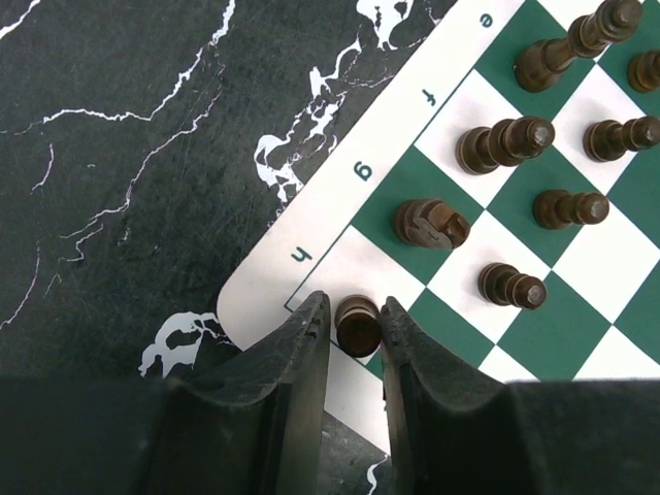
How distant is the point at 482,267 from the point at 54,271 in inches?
5.86

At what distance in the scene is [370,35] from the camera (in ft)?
0.519

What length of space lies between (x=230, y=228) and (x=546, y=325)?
0.413 ft

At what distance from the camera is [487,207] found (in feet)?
0.541

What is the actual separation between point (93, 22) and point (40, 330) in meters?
0.102

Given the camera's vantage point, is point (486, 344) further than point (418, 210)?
Yes

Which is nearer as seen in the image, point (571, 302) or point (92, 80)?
point (92, 80)

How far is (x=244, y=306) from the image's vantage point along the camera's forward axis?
6.20 inches

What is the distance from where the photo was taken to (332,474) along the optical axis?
16.5 centimetres

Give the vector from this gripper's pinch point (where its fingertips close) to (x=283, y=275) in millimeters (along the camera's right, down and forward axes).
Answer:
(-24, -9, 9)

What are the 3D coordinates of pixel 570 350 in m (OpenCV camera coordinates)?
(0.097, 0.041, 0.172)

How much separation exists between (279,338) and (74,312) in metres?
0.088

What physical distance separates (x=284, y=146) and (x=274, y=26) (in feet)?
0.135

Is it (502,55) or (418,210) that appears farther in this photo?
(502,55)

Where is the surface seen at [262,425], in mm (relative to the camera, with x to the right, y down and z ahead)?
(-9, 23, 57)

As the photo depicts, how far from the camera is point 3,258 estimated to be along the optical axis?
150 millimetres

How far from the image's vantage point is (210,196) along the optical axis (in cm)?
15.5

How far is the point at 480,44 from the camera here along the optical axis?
161 millimetres

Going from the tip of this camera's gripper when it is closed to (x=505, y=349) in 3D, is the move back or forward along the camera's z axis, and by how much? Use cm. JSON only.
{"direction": "forward", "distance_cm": 2.0}

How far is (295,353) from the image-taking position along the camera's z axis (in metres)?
0.094

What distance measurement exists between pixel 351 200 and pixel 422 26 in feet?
0.225

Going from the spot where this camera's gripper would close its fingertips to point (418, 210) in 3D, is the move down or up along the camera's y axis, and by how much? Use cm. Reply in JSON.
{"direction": "up", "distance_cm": 3.0}

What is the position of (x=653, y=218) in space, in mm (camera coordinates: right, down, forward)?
(133, -12, 173)

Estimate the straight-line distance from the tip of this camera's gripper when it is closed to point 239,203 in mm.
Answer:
52

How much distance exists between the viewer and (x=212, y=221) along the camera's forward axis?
0.511 ft
